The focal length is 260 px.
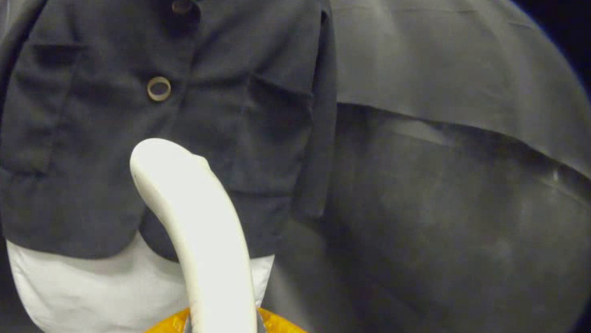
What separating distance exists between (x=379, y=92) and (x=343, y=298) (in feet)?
1.875

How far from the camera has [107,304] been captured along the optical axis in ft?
0.548

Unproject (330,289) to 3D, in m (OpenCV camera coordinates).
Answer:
(0.109, 0.353, 0.598)

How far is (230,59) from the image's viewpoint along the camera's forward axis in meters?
0.253

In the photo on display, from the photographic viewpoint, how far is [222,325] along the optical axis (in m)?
0.087

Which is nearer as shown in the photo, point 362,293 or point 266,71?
point 266,71

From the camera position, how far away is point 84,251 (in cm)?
16.4

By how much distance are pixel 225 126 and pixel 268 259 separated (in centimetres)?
19.2

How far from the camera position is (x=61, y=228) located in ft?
0.518

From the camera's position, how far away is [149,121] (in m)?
0.210

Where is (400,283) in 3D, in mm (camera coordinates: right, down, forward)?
(242, 263, 465)

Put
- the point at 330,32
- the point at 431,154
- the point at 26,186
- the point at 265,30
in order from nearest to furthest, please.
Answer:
the point at 26,186 → the point at 265,30 → the point at 330,32 → the point at 431,154

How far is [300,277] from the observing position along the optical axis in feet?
2.199

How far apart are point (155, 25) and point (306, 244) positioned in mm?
655

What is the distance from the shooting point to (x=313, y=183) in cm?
39.8

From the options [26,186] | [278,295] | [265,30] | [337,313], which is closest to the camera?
[26,186]

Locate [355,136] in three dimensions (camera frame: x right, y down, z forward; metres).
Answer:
(0.145, -0.085, 0.610)

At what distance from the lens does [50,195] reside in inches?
6.13

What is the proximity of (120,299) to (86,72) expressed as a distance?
262 millimetres

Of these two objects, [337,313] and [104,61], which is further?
[337,313]

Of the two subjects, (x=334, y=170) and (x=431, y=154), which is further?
(x=334, y=170)

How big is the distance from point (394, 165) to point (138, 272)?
51.0 cm

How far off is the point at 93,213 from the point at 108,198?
0.072 ft
